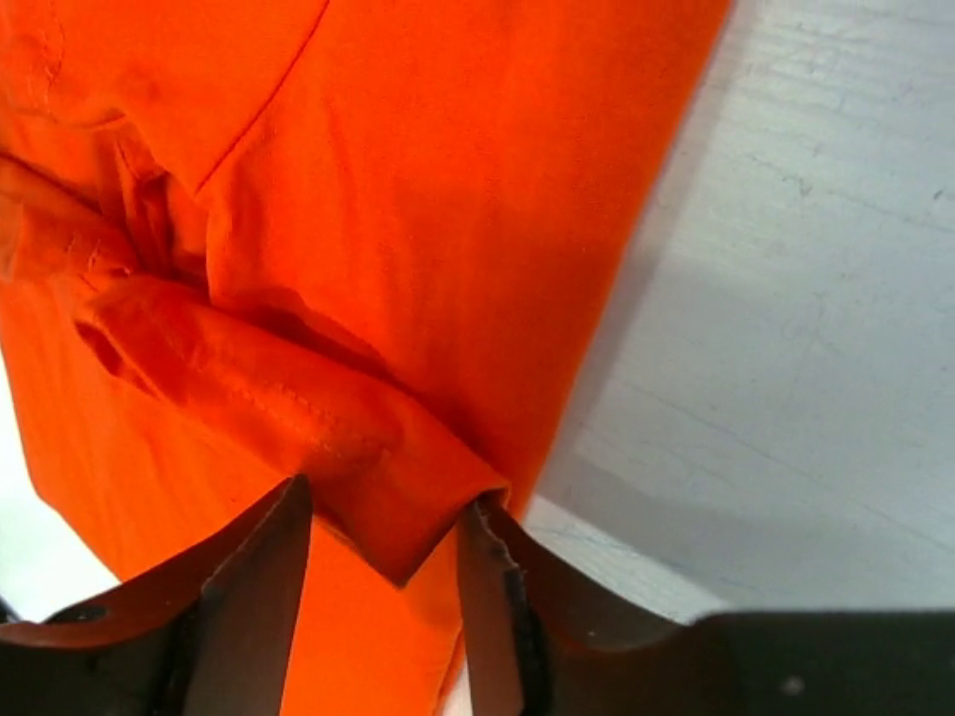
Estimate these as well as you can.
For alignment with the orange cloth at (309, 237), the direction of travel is left.
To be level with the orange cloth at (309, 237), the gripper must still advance 0.05 metres.
